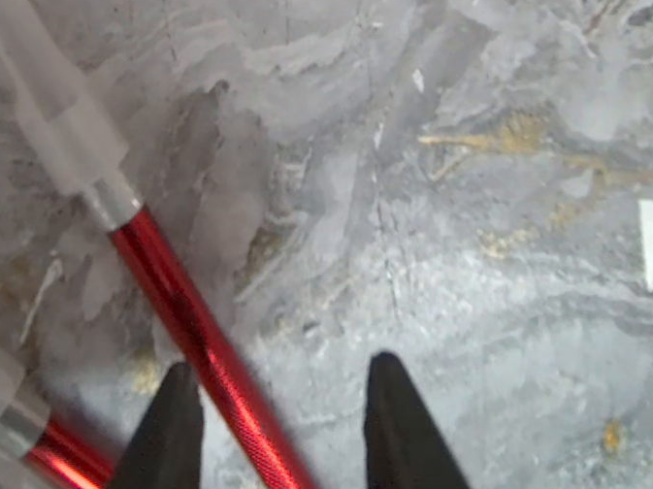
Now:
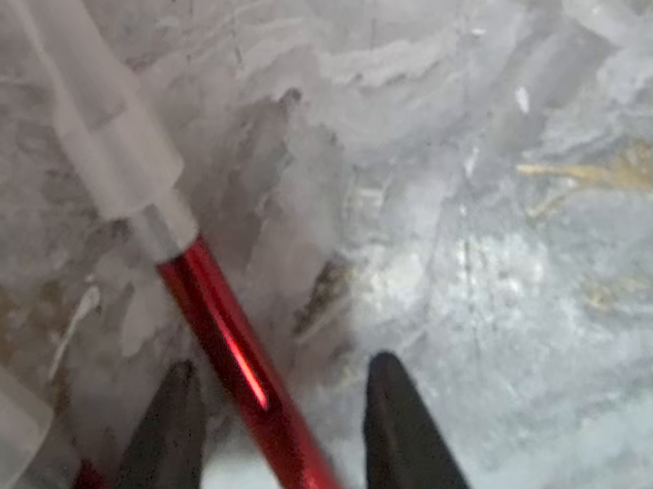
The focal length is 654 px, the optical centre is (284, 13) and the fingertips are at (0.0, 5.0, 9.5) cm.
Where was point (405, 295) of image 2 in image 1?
[329, 254]
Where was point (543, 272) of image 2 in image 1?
[446, 228]
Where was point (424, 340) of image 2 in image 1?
[347, 292]
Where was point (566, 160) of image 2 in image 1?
[459, 131]
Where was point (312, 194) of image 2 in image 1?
[243, 170]
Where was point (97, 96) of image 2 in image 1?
[53, 93]
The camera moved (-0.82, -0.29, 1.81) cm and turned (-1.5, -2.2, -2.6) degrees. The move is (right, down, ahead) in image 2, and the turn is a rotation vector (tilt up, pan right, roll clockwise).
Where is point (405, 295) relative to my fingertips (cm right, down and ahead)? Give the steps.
Match in image 1: (329, 254)
Lens distortion: small
Without the rotation = (329, 254) rotated by (1.5, 2.2, 2.6) degrees = (343, 238)
Disparity in x = 343 − 405 = -62 px
Pixels from centre = 343 − 284 = 59 px
Depth = (focal length × move right − pixels from centre × move ahead) / disparity = (654 × (-0.82) − 59 × 1.81) / (-62) = (-536.28 − 106.79) / (-62) = -643.07 / (-62) = 10.4 cm
Right of the camera ≈ 1.9 cm
Down from the camera ≈ 4.2 cm
From the fingertips = (right, down, depth) − fingertips = (1.9, 4.2, 10.4) − (0.0, 5.0, 9.5) = (1.9, -0.8, 0.9) cm
Would closing now pinch that exact spot? maybe
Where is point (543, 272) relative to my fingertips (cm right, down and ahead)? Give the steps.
Match in image 1: (446, 228)
Lens distortion: small
Without the rotation = (446, 228) rotated by (1.5, 2.2, 2.6) degrees = (462, 219)
Disparity in x = 462 − 543 = -81 px
Pixels from centre = 462 − 284 = 178 px
Depth = (focal length × move right − pixels from centre × move ahead) / disparity = (654 × (-0.82) − 178 × 1.81) / (-81) = (-536.28 − 322.18) / (-81) = -858.46 / (-81) = 10.6 cm
Right of the camera ≈ 4.2 cm
Down from the camera ≈ 3.9 cm
From the fingertips = (right, down, depth) − fingertips = (4.2, 3.9, 10.6) − (0.0, 5.0, 9.5) = (4.2, -1.1, 1.1) cm
Would closing now pinch that exact spot? maybe
